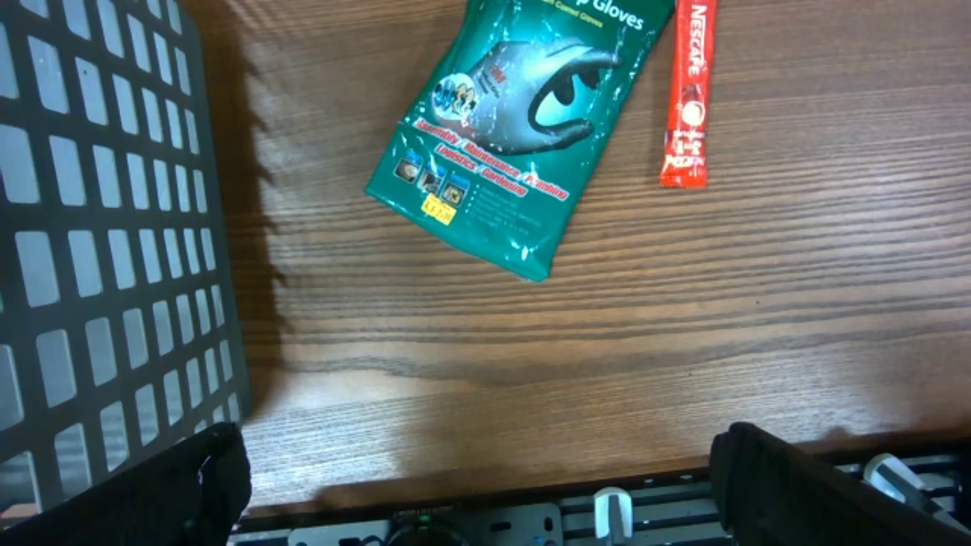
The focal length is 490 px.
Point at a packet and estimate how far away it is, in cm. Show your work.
Pixel: (487, 166)
Endpoints: (439, 66), (605, 143)
Apparent span = √((605 − 439)² + (143 − 66)²) = 183 px
True span ≈ 12.4 cm
Distance from the camera = focal length × true span / apparent span = 490 × 12.4 / 183 = 33.2 cm
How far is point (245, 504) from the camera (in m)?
0.096
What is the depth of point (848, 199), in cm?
35.7
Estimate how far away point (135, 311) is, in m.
0.222
